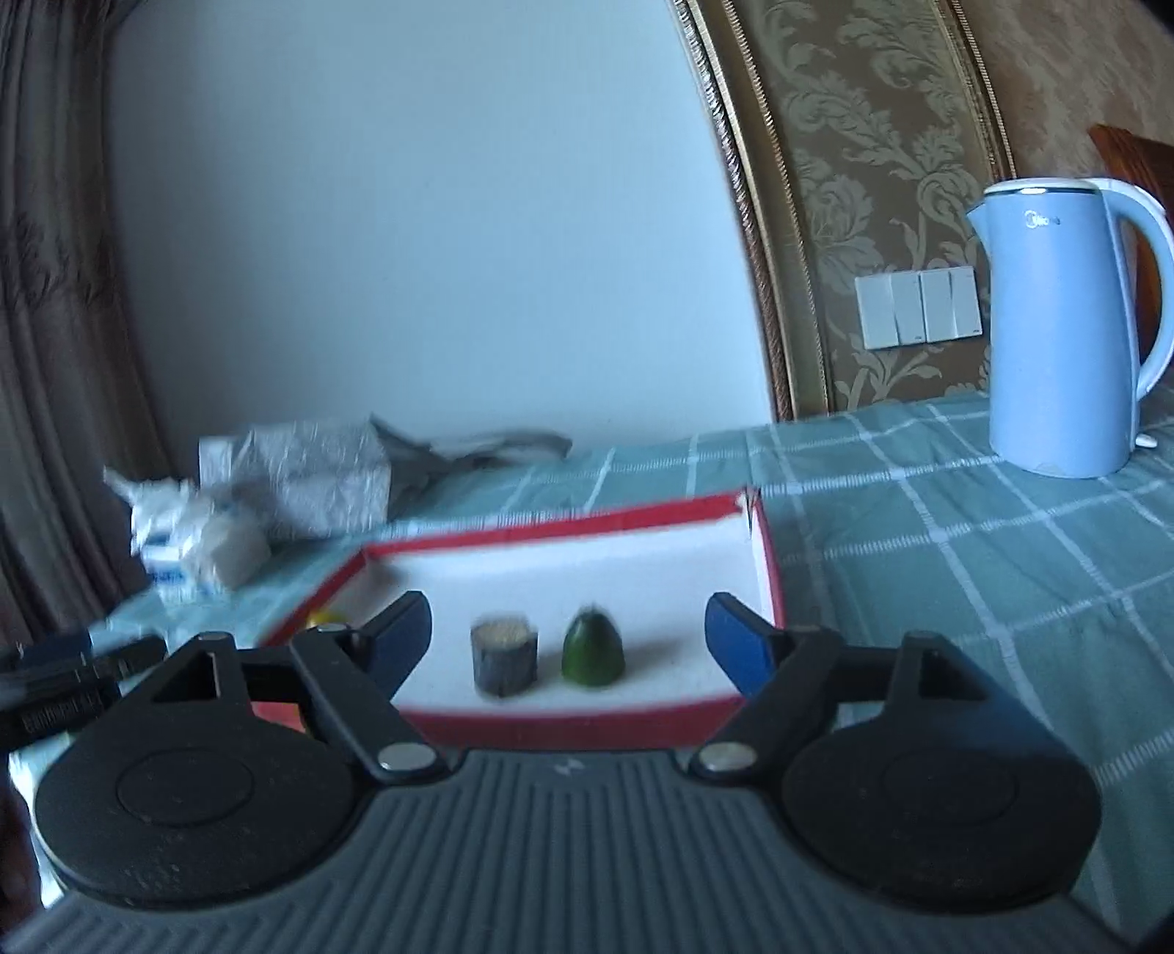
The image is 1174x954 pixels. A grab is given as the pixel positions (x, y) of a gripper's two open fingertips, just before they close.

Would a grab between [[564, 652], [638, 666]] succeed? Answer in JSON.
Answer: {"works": true}

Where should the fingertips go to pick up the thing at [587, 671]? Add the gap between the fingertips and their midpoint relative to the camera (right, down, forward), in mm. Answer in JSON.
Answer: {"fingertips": [[569, 713], [621, 626]], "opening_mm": 69, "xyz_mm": [16, 102, 266]}

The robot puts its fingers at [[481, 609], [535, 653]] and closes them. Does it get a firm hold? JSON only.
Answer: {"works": false, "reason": "finger_hits_object"}

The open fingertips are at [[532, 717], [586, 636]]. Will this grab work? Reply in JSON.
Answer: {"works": false, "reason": "slips"}

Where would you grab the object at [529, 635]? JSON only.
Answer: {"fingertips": [[457, 691], [566, 651]]}

